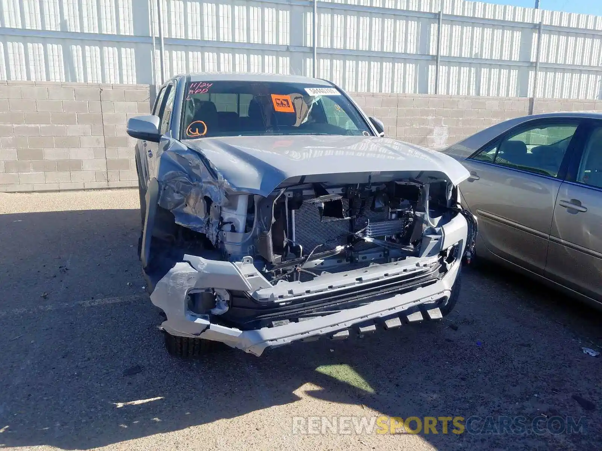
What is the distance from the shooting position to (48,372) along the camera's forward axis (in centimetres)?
325

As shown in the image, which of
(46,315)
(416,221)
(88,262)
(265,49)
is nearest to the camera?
(416,221)

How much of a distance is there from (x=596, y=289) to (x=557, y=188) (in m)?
0.85

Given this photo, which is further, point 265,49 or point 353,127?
point 265,49

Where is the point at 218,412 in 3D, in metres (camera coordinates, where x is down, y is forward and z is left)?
(1.10, 2.88, 0.49)

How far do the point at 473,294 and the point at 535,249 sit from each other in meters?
0.76

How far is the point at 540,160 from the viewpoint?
4316mm

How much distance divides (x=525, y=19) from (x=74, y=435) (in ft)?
48.6

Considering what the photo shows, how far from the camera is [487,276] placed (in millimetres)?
5039

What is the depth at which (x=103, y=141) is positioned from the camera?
30.0 feet

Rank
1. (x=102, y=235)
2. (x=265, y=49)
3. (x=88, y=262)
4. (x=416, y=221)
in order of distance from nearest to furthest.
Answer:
1. (x=416, y=221)
2. (x=88, y=262)
3. (x=102, y=235)
4. (x=265, y=49)

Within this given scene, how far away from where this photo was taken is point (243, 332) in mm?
2586

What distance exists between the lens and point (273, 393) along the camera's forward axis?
308 cm

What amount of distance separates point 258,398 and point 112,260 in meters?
3.12

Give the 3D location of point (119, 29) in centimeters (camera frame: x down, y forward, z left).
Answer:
(-414, 1031, 384)

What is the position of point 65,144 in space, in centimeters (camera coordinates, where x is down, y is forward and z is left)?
(-147, 892, 430)

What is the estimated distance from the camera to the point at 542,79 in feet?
46.3

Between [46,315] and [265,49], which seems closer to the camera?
[46,315]

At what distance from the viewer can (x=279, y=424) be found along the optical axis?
2.78m

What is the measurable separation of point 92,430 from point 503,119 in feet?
39.2

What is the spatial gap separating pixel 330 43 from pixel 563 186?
29.2 feet

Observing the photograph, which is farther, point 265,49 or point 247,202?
point 265,49

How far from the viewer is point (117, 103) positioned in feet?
29.8
